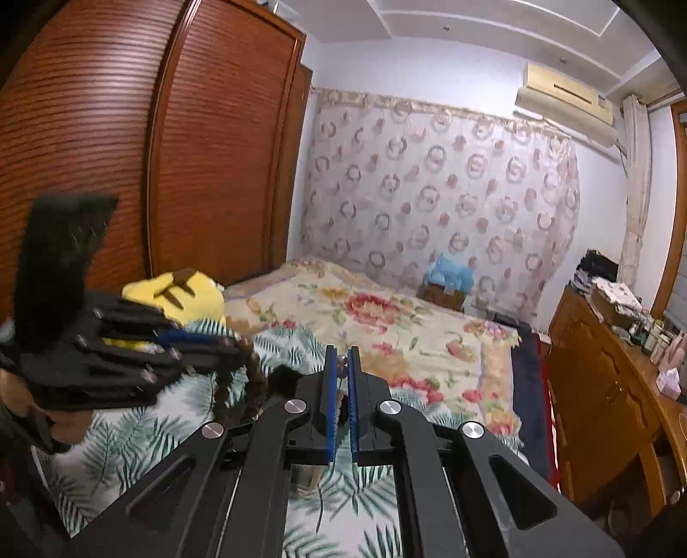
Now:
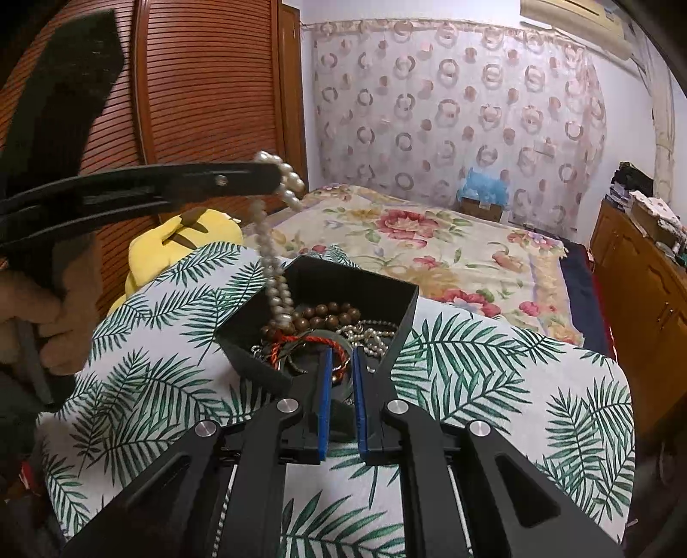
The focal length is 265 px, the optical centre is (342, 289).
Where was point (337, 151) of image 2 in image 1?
[319, 221]
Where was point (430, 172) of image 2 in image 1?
[402, 253]
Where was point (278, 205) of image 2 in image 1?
[257, 270]
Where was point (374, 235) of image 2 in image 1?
[340, 316]
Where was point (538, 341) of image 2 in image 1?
hidden
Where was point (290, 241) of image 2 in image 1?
[264, 312]
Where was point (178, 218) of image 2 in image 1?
[170, 276]
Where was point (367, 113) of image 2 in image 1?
[353, 189]
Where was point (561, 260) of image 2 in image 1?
[513, 348]
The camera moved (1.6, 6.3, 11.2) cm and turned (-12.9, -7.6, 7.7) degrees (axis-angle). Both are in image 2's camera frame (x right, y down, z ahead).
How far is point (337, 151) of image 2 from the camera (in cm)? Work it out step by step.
Same point in image 1: (319, 221)
Lens distortion: too large to triangulate
Depth by eye: about 201.7 cm
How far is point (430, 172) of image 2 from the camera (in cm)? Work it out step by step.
Same point in image 1: (402, 253)
Lens distortion: too large to triangulate
Depth by eye: about 178.2 cm
